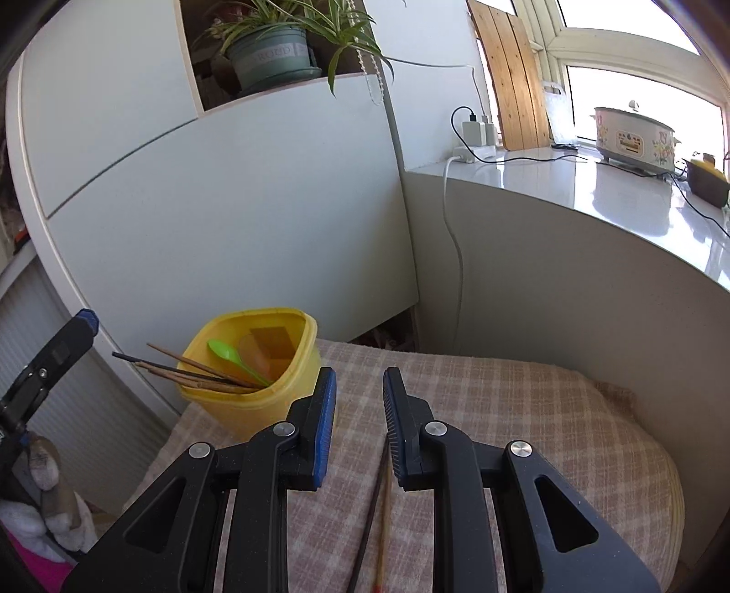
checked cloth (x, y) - (x=525, y=411)
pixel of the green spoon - (x=228, y=354)
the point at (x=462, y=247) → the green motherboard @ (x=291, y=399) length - not in the image
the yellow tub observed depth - 21.0 centimetres
